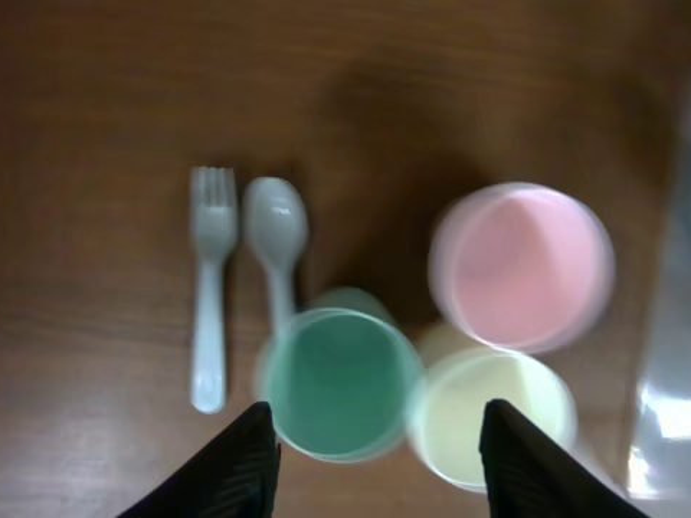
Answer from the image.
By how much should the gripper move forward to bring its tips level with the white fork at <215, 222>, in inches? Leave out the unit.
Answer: 7.6
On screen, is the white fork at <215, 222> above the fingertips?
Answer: yes
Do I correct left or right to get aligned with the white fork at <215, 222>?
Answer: left
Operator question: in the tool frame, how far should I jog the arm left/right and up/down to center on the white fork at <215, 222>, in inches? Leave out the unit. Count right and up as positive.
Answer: (-4.0, -1.2)
